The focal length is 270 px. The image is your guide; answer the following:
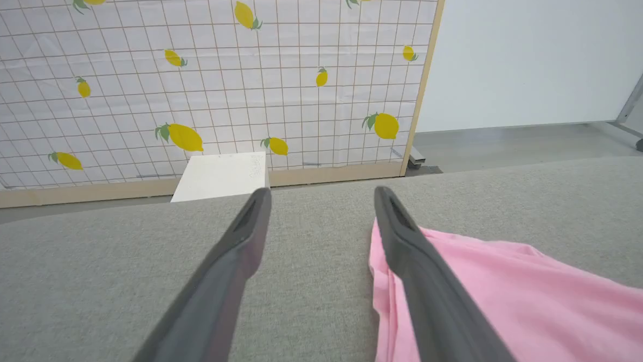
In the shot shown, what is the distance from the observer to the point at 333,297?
197 mm

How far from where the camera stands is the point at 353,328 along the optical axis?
0.586ft

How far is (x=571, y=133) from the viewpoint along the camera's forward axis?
120.2 centimetres

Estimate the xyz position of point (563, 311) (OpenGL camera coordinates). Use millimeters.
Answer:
(159, -86, -173)

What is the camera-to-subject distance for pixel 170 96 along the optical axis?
64.4 centimetres

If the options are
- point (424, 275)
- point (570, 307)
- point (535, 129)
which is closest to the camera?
point (424, 275)

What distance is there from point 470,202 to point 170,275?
0.30 metres

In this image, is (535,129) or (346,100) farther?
(535,129)

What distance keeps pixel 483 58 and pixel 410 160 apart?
447 millimetres

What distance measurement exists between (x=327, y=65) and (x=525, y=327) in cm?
64.4

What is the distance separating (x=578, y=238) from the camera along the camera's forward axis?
24.9 cm

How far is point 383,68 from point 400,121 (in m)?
0.17

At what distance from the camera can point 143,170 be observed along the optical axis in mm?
750

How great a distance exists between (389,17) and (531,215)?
55.8cm

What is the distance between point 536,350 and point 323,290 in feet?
0.45

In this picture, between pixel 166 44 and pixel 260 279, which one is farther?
pixel 166 44

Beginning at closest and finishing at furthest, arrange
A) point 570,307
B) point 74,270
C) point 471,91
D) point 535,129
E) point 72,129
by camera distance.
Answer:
point 570,307 < point 74,270 < point 72,129 < point 471,91 < point 535,129

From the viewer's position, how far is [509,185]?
329mm

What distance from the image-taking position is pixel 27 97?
1.891ft

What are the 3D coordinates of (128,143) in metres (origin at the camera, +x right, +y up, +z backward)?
(-0.528, 0.104, -0.694)

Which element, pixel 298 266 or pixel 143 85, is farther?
pixel 143 85

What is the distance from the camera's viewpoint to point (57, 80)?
57.0cm

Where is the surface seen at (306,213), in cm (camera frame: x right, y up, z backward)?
(-1.6, -3.3, -27.8)
